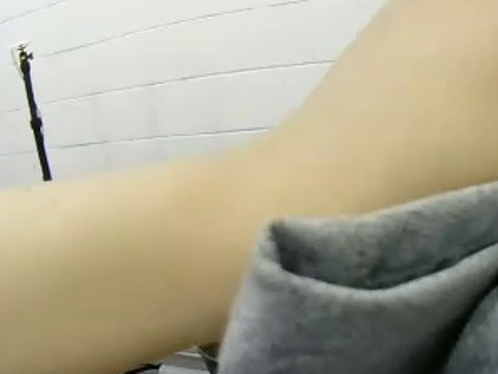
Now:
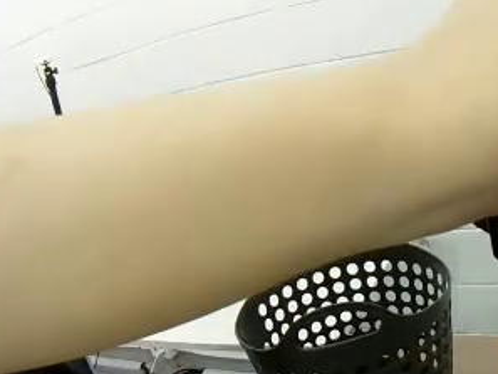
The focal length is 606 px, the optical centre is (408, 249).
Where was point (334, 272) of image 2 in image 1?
hidden
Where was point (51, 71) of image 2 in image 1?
[26, 56]
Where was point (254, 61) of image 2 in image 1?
[230, 59]
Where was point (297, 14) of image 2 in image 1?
[276, 15]
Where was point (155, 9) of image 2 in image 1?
out of view
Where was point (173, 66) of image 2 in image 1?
[149, 58]
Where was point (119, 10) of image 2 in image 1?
out of view
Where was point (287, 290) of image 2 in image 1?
hidden
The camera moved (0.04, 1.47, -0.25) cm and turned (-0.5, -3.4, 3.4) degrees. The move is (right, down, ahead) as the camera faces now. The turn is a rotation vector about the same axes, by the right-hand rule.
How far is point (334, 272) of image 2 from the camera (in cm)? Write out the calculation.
Match in image 1: hidden, so can't triangulate
Depth by eye ≈ 75.8 cm
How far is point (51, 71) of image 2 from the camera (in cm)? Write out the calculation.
Match in image 1: (26, 56)
Lens distortion: too large to triangulate
Depth by eye ≈ 160.1 cm
